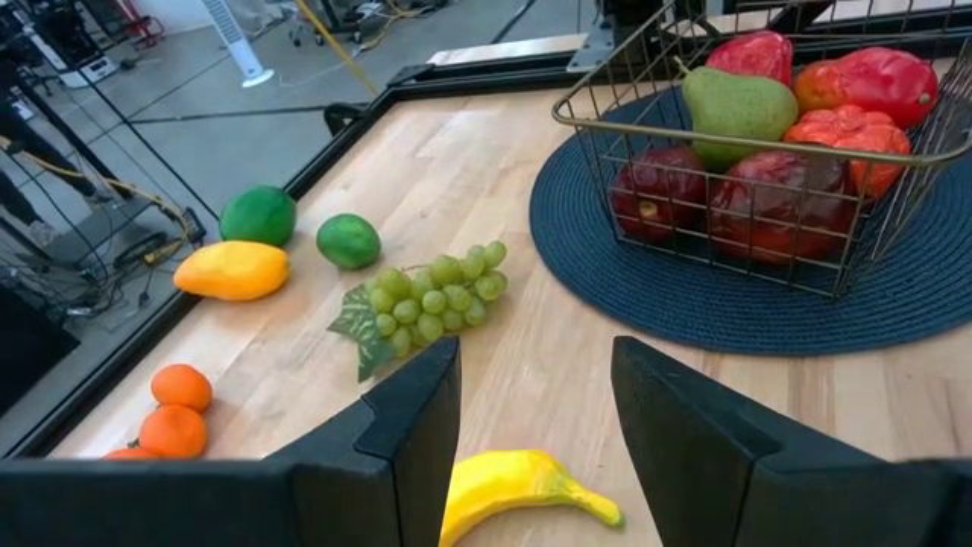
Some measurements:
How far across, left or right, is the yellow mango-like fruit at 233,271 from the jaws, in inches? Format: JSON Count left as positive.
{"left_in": 10.0}
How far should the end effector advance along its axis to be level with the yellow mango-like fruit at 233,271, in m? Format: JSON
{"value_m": 0.340}
